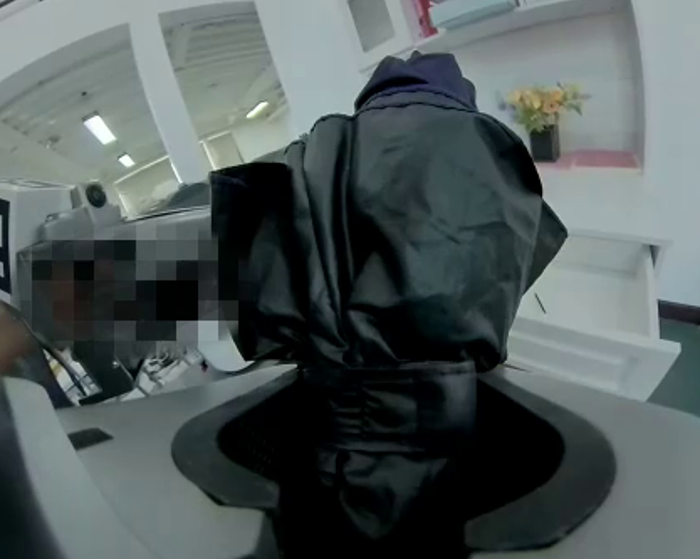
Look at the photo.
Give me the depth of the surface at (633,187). 376 mm
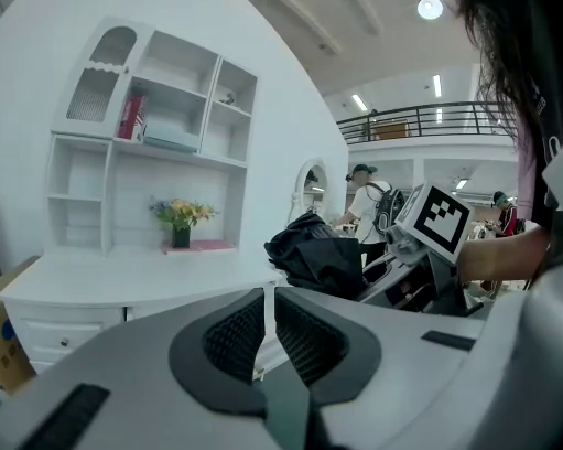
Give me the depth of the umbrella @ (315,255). 180 mm
